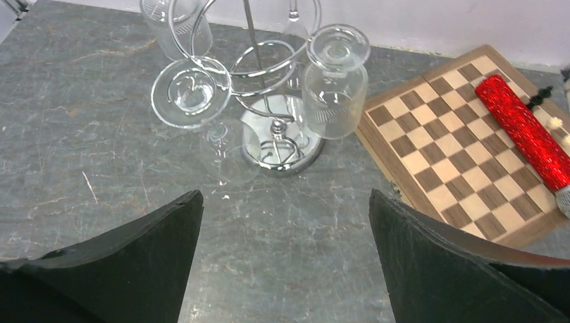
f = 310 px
The photo places the spot at (227, 309) at a depth of 0.406 metres.
As for the spot at (494, 98) and the spot at (392, 65), the farther away is the spot at (392, 65).
Measured in 3D, the distance from the spot at (308, 71) to the spot at (45, 216) is 0.475 metres.
From the lens, the spot at (45, 216) is about 0.482 metres away.
The spot at (308, 71) is at a depth of 0.306 metres.
The depth at the spot at (175, 227) is 0.113 metres.
